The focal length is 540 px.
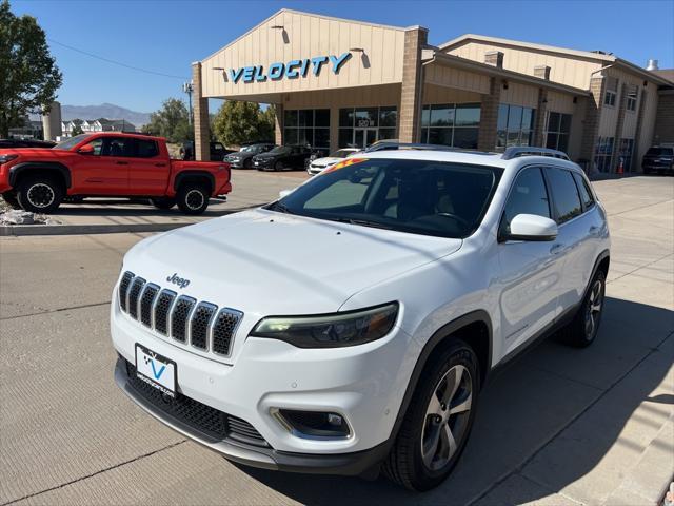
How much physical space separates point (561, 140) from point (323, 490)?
1287 inches

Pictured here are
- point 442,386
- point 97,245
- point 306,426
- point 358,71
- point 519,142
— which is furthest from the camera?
point 519,142

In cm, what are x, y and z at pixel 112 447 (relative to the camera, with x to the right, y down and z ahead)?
(-127, 109, 303)

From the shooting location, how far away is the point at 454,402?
2.83m

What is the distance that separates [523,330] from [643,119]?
4061 centimetres

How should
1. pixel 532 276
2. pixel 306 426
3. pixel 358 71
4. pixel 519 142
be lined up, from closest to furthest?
pixel 306 426 < pixel 532 276 < pixel 358 71 < pixel 519 142

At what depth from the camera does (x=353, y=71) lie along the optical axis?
835 inches

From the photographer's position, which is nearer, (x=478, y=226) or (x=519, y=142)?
(x=478, y=226)

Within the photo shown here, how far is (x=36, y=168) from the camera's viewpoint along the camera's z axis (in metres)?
10.3

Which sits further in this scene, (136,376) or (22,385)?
(22,385)

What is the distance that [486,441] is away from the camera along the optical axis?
331cm

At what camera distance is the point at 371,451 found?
2.28m

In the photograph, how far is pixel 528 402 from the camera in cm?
385

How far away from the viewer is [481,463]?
308cm

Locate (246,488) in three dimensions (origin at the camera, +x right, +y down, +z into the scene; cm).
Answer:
(-46, 120, 275)

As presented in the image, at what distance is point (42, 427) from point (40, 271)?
4.14m

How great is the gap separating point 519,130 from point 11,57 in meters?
28.6

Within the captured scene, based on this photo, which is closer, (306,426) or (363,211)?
(306,426)

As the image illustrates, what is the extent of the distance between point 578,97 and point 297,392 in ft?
109

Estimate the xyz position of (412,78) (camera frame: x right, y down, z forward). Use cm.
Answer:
(262, -606, 1870)

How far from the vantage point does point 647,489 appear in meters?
2.83

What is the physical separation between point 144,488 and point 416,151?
286 centimetres

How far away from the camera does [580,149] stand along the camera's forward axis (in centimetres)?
3184
